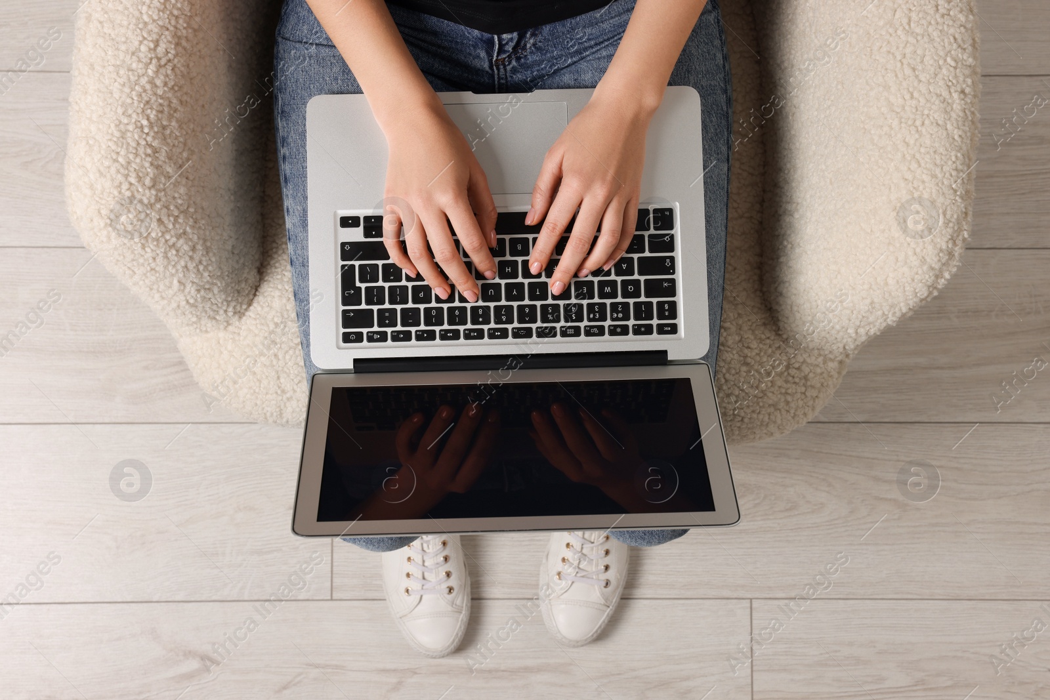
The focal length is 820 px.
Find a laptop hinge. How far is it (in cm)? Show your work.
Position in the image: (512, 361)
Endpoints: (354, 365), (665, 357)
Apparent size = sqrt((665 - 354)**2 + (365 - 357)**2) = 311 px
True size ~ 25.1 cm
Depth = focal length * true size / apparent size = 820 * 25.1 / 311 = 66.2 cm
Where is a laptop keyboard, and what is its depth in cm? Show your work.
Position in the image: (512, 288)
Endpoints: (339, 292), (680, 285)
Apparent size = sqrt((680 - 339)**2 + (292 - 285)**2) = 341 px
True size ~ 27.4 cm
Depth = focal length * true size / apparent size = 820 * 27.4 / 341 = 65.9 cm
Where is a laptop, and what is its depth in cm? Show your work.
Position in the image: (509, 351)
Endpoints: (311, 254), (727, 456)
Apparent size = sqrt((727 - 311)**2 + (456 - 254)**2) = 462 px
True size ~ 36.8 cm
Depth = focal length * true size / apparent size = 820 * 36.8 / 462 = 65.3 cm
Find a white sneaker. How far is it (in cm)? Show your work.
Position in the image: (428, 592)
Endpoints: (422, 536), (437, 656)
Apparent size = sqrt((437 - 422)**2 + (656 - 536)**2) = 121 px
True size ~ 13.6 cm
Depth = focal length * true size / apparent size = 820 * 13.6 / 121 = 92.2 cm
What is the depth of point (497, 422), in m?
0.616
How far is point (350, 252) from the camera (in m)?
0.657
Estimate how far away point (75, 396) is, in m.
0.974
